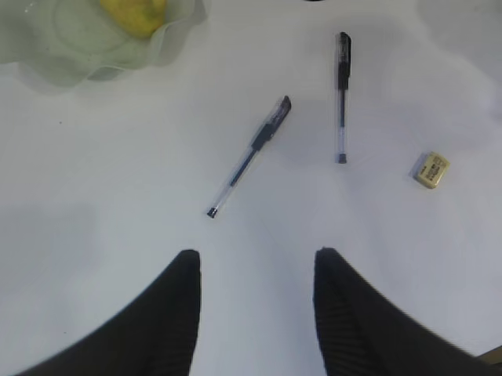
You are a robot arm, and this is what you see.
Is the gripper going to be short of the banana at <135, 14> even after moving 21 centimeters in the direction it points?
yes

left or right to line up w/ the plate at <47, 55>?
I'd say left.

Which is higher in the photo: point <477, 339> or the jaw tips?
The jaw tips are higher in the photo.

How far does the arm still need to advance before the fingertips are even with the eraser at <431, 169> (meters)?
Around 0.272 meters forward.

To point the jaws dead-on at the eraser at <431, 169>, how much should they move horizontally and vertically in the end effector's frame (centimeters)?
You'd move 17.9 centimeters to the right and 6.4 centimeters down.

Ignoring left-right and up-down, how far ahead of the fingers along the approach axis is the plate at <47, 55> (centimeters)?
Roughly 32.1 centimeters ahead of the tips.

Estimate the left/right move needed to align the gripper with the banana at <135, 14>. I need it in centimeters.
Estimate: 11.7 centimeters to the left.

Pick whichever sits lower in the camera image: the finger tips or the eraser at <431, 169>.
In the camera image, the finger tips appear lower than the eraser at <431, 169>.

